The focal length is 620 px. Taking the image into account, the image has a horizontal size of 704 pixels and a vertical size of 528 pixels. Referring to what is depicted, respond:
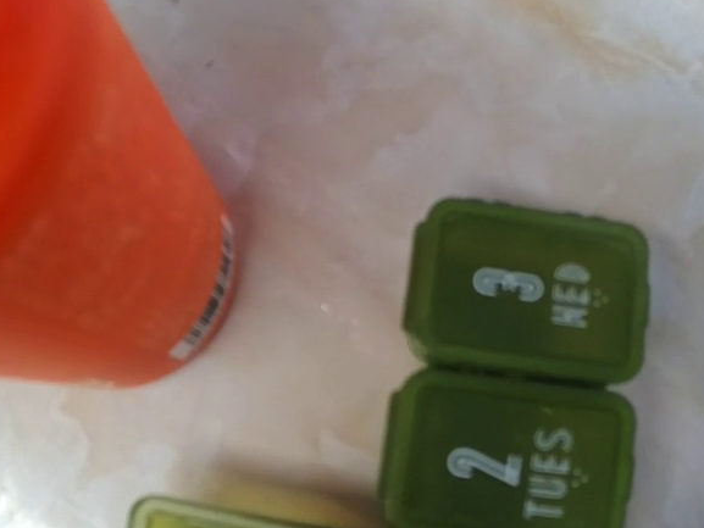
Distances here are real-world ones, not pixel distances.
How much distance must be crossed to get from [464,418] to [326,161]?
0.06 metres

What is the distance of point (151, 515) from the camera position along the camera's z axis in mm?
101

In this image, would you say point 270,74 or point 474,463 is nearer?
point 474,463

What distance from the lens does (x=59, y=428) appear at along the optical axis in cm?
12.2

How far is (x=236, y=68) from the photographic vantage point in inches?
5.53

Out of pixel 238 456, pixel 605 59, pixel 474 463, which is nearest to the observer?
pixel 474 463

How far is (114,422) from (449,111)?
0.10m

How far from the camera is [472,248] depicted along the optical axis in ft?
0.34

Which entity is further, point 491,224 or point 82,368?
point 491,224

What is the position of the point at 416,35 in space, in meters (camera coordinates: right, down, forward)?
(0.015, -0.054, 0.143)

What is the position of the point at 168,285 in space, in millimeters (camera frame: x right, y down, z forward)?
(-26, 3, 87)

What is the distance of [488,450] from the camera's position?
0.10 meters

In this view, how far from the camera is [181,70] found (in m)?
0.14

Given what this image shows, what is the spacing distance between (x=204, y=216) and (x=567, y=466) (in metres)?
0.07

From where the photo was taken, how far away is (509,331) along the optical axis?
0.333ft

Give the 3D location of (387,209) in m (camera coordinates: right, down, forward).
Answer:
(0.008, -0.012, 0.133)

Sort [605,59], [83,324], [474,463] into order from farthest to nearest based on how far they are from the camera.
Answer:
[605,59] → [474,463] → [83,324]

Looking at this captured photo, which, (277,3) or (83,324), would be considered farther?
(277,3)

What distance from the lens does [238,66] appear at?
0.14 metres

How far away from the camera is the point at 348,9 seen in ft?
0.47

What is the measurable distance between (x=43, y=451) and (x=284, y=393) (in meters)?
0.05

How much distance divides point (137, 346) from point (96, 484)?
0.05 metres

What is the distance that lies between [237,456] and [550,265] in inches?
2.79
